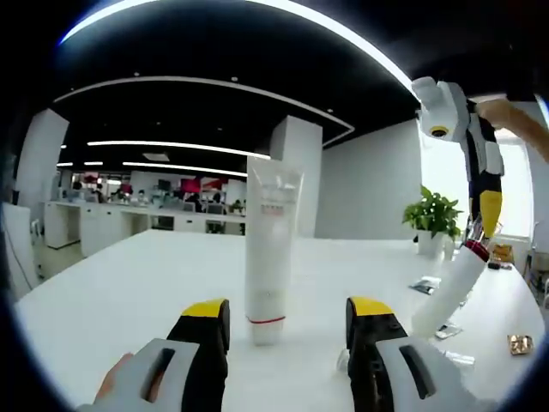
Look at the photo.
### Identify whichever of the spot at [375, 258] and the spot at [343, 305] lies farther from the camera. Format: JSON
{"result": "spot at [375, 258]"}

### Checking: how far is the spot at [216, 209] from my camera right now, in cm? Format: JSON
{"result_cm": 399.2}

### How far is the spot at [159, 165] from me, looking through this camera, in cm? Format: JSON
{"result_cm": 420.7}

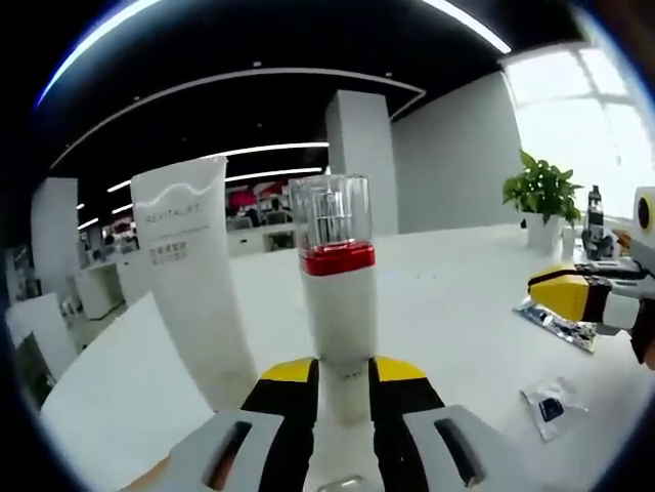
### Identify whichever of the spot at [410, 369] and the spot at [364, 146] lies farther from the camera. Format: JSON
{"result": "spot at [364, 146]"}

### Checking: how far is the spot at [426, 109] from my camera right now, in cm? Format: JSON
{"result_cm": 262.8}

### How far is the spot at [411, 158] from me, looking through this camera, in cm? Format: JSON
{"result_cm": 329.3}

